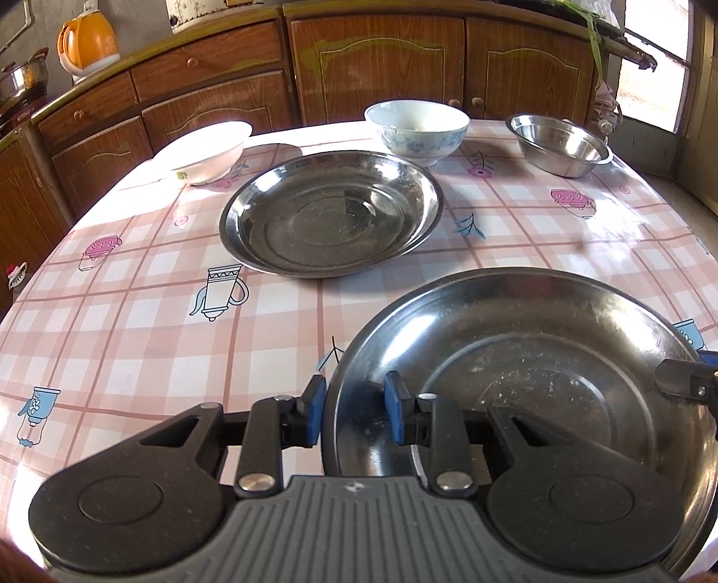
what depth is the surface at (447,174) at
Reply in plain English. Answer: The depth at the surface at (447,174) is 37.7 cm.
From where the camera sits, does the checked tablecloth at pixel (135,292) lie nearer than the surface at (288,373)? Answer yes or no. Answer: no
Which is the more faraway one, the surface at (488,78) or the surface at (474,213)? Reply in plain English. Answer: Between the surface at (488,78) and the surface at (474,213), the greater distance from the camera belongs to the surface at (488,78).
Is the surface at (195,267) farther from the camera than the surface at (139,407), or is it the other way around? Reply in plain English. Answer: Ranking the surface at (195,267) and the surface at (139,407) by depth, the farther comes out as the surface at (195,267).
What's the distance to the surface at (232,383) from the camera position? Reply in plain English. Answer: From the viewpoint of this photo, the surface at (232,383) is 21.3 cm away.
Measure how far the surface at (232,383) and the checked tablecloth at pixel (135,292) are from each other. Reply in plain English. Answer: The distance of the surface at (232,383) from the checked tablecloth at pixel (135,292) is about 16.4 cm.
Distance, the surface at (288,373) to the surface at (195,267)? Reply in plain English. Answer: The surface at (195,267) lies at a distance from the surface at (288,373) of about 15.9 cm.
